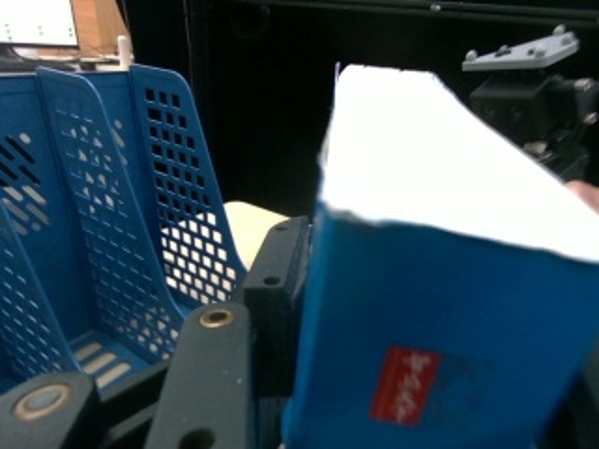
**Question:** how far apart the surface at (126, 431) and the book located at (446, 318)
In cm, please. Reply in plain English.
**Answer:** Straight-line distance, the surface at (126, 431) to the book located at (446, 318): 5.4 cm.

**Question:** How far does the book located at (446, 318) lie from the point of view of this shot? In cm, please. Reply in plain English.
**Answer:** The camera is separated from the book located at (446, 318) by 5.7 cm.

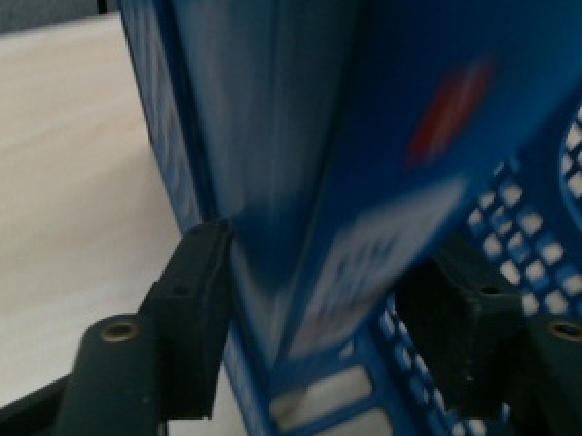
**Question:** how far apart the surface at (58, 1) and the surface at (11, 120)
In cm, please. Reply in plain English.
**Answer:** Straight-line distance, the surface at (58, 1) to the surface at (11, 120): 125.4 cm.

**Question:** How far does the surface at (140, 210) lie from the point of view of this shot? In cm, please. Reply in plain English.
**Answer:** The camera is separated from the surface at (140, 210) by 27.6 cm.

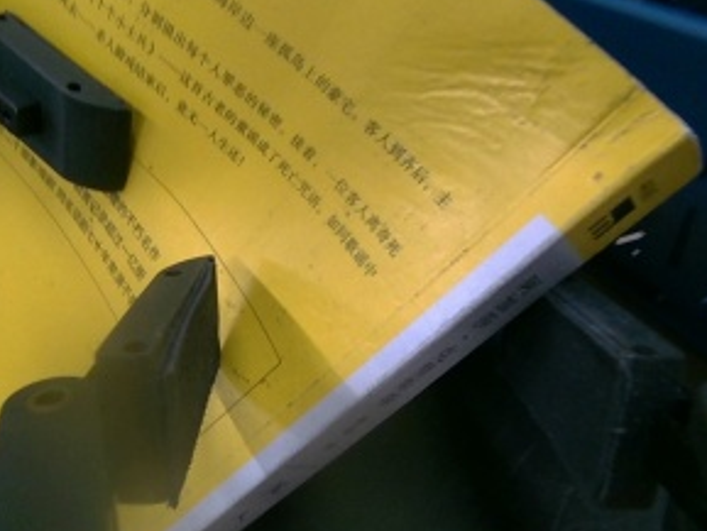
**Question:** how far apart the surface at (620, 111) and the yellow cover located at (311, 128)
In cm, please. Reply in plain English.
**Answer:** Straight-line distance, the surface at (620, 111) to the yellow cover located at (311, 128): 5.1 cm.

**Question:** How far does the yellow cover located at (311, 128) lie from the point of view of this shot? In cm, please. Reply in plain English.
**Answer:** The camera is separated from the yellow cover located at (311, 128) by 10.0 cm.

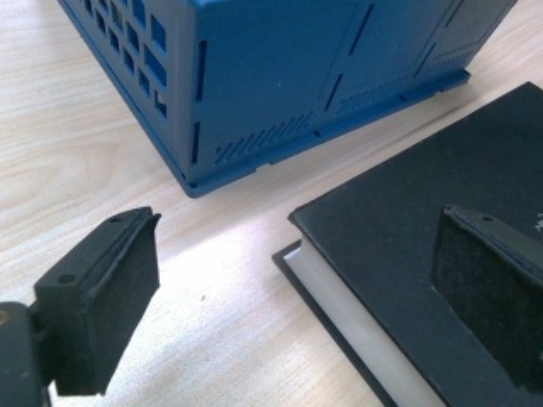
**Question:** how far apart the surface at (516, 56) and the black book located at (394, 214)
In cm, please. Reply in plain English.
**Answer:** Straight-line distance, the surface at (516, 56) to the black book located at (394, 214): 29.8 cm.

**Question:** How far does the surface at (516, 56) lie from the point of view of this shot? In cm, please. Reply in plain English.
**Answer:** The camera is separated from the surface at (516, 56) by 34.8 cm.

